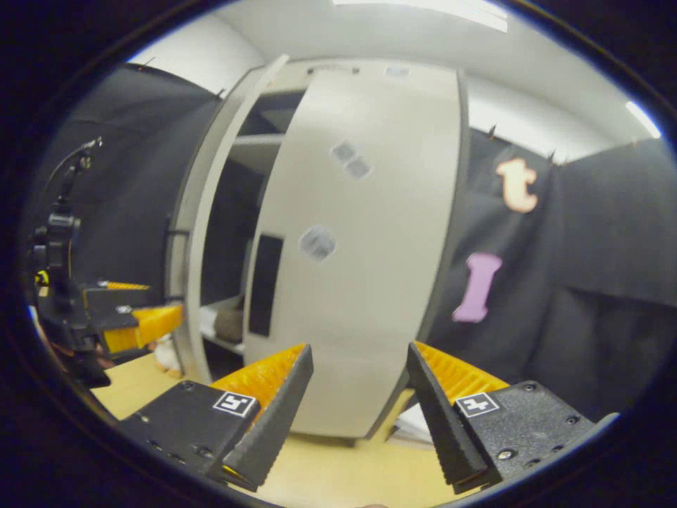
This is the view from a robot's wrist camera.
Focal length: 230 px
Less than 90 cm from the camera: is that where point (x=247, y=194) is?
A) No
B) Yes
B)
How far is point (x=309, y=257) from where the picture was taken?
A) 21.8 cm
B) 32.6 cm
B)
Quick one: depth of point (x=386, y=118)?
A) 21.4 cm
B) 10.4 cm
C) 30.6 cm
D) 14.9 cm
C)
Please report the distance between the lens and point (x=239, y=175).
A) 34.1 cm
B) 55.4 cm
B)
